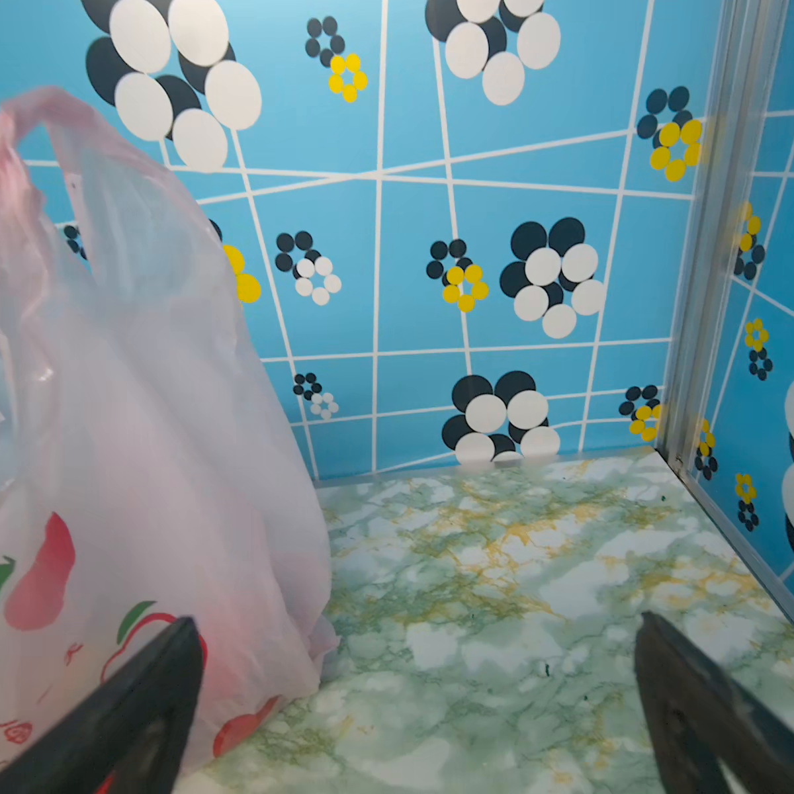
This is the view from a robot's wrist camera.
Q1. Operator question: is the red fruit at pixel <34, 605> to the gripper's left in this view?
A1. Yes

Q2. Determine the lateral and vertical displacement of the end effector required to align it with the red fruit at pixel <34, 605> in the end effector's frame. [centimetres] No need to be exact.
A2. 18 to the left and 10 down

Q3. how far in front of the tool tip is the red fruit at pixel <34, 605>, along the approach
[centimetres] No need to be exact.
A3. 9

